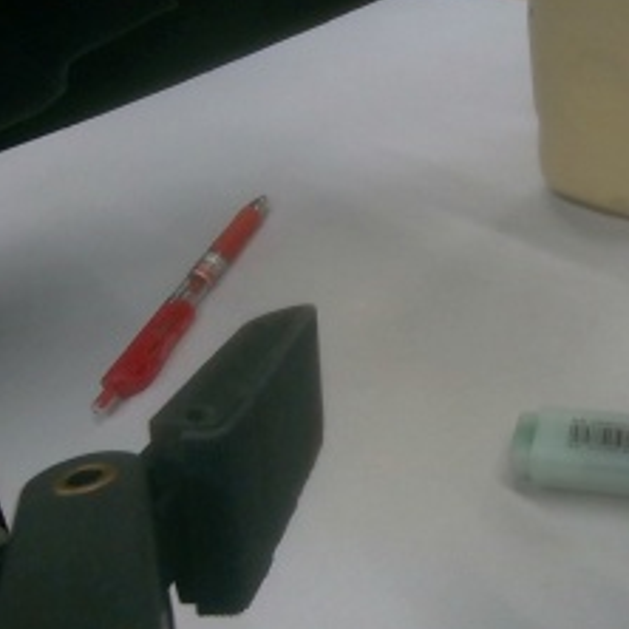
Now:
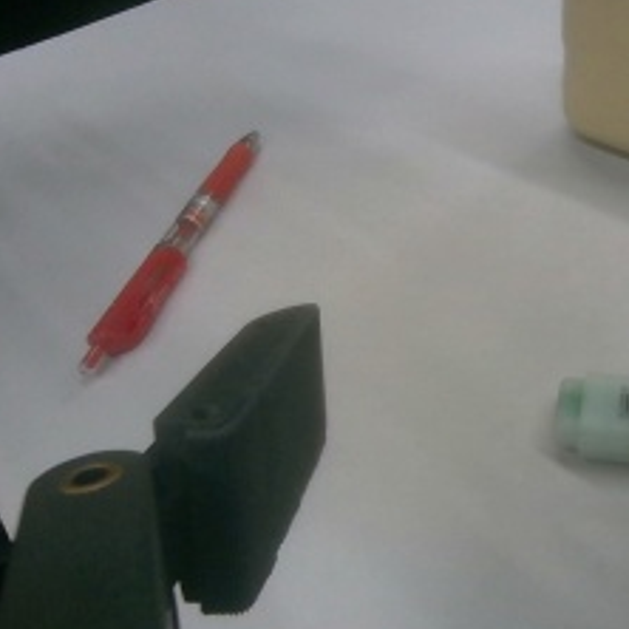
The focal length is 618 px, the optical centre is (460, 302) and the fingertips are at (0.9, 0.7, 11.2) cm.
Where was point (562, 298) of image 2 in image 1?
[531, 341]
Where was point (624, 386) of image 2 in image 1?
[575, 418]
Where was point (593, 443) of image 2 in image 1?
[544, 471]
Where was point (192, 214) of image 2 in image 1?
[203, 270]
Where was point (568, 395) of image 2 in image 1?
[523, 427]
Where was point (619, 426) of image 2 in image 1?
[567, 455]
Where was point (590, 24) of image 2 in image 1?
[555, 93]
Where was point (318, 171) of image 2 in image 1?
[319, 230]
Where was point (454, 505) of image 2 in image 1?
[420, 529]
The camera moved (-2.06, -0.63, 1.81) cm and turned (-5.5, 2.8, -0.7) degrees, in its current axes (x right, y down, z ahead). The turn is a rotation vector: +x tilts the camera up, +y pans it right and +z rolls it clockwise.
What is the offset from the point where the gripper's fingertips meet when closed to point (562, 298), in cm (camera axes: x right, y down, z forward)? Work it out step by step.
In image 1: (531, 341)
Lens distortion: small
Without the rotation = (531, 341) rotated by (5.5, -2.8, 0.7) degrees = (500, 282)
Parallax in x = 500 - 562 = -62 px
Pixels from centre = 500 - 460 = 40 px
Depth = (focal length × move right - pixels from centre × move ahead) / parallax = (618 × (-2.06) - 40 × 1.81) / (-62) = (-1273.08 - 72.4) / (-62) = -1345.48 / (-62) = 21.7 cm
Right of the camera = (x - centre x) × depth / focal length = (562 - 460) × 21.7 / 618 = 3.6 cm
Down from the camera = (y - centre y) × depth / focal length = (298 - 302) × 21.7 / 618 = -0.1 cm
From the fingertips = (right, down, depth) - fingertips = (3.6, -0.1, 21.7) - (0.9, 0.7, 11.2) = (2.7, -0.8, 10.5) cm
Would closing now pinch that exact spot? no
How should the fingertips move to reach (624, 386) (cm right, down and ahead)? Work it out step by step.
In image 1: (575, 418)
Lens distortion: small
Without the rotation = (575, 418) rotated by (5.5, -2.8, 0.7) degrees = (542, 358)
Parallax in x = 542 - 624 = -82 px
Pixels from centre = 542 - 460 = 82 px
Depth = (focal length × move right - pixels from centre × move ahead) / parallax = (618 × (-2.06) - 82 × 1.81) / (-82) = (-1273.08 - 148.42) / (-82) = -1421.5 / (-82) = 17.3 cm
Right of the camera = (x - centre x) × depth / focal length = (624 - 460) × 17.3 / 618 = 4.6 cm
Down from the camera = (y - centre y) × depth / focal length = (386 - 302) × 17.3 / 618 = 2.4 cm
From the fingertips = (right, down, depth) - fingertips = (4.6, 2.4, 17.3) - (0.9, 0.7, 11.2) = (3.7, 1.7, 6.1) cm
Would closing now pinch that exact spot? no
